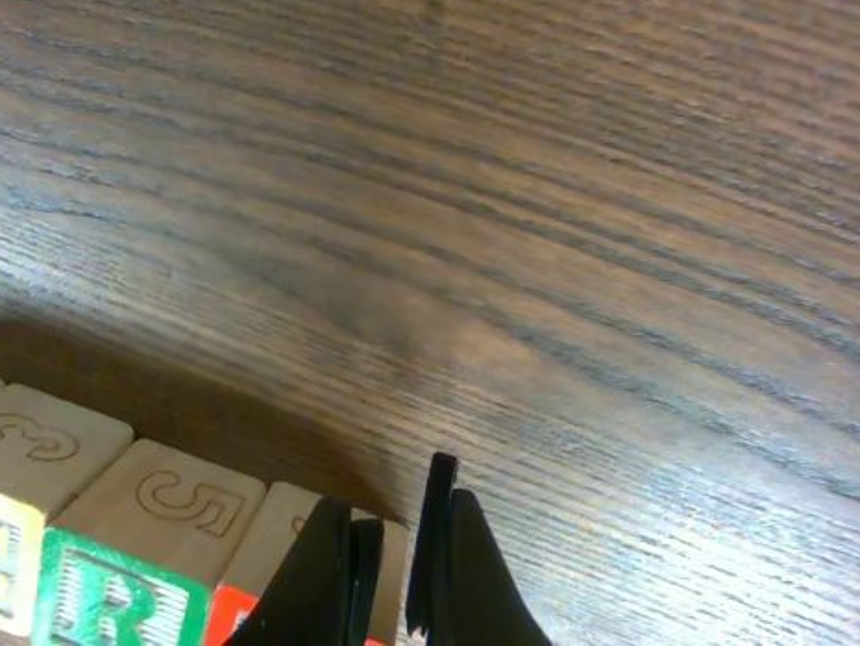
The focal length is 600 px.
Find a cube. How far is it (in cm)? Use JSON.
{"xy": [143, 541], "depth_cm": 10.1}
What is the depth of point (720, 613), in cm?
11.5
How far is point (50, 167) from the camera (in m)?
0.11
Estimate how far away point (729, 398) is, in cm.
10.3
